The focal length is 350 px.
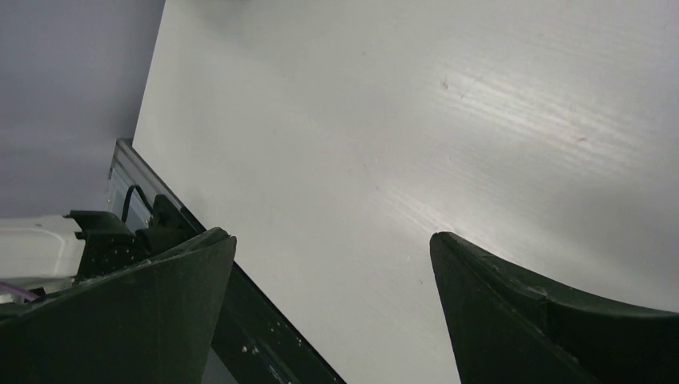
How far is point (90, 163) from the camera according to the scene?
0.653 meters

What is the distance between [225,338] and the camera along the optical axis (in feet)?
1.547

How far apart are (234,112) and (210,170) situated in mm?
94

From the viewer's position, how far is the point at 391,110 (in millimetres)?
318

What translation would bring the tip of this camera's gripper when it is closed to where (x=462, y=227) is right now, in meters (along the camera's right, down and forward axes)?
(0.105, 0.012, 0.132)

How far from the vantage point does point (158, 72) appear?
57.5 centimetres

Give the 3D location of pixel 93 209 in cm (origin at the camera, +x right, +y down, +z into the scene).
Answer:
(-49.7, 3.8, 69.8)

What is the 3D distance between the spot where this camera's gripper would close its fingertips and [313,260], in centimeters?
23.7

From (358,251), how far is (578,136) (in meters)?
0.205

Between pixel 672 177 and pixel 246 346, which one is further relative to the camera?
pixel 246 346

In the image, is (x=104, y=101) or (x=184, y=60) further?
(x=104, y=101)

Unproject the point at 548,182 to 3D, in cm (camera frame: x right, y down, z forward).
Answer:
(15.1, -0.6, 24.4)

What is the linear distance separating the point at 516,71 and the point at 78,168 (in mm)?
733

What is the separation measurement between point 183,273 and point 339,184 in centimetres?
26.2

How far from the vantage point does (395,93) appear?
315 millimetres

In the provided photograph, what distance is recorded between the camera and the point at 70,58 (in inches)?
21.78

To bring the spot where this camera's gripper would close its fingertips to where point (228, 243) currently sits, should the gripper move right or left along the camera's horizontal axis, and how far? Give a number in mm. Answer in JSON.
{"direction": "left", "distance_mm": 42}

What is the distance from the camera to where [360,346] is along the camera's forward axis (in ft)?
1.128

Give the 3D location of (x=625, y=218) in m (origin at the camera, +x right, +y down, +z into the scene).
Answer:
(0.185, 0.018, 0.219)

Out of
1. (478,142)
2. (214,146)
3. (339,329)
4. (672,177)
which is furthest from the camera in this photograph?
(214,146)

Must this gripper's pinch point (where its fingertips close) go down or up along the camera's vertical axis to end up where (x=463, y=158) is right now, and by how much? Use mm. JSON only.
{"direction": "up", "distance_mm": 44}

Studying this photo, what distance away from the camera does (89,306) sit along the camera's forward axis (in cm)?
6.4

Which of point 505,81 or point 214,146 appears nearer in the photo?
point 505,81

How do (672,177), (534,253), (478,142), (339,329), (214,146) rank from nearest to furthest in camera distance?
(672,177) → (534,253) → (478,142) → (339,329) → (214,146)

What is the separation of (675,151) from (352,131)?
9.29 inches

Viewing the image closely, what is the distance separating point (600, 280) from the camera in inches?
8.95

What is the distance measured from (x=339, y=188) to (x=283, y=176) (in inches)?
3.23
